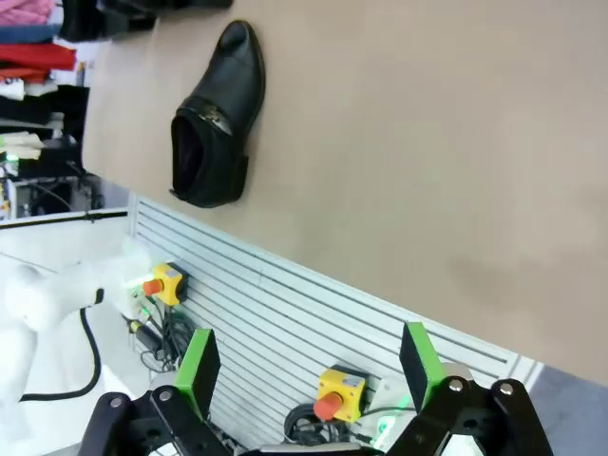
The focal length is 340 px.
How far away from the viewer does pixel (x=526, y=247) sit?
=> Looks like 299 millimetres.
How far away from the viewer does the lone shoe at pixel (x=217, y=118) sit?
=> Looks like 411 millimetres.
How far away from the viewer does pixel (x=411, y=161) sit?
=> Looks like 356 millimetres.
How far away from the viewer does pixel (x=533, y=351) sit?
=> Looks like 301 millimetres.
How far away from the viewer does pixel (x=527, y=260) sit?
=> Looks like 300 millimetres.
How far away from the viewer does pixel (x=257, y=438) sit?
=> Looks like 761 millimetres.
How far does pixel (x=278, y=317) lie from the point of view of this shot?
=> Approximately 668 millimetres.
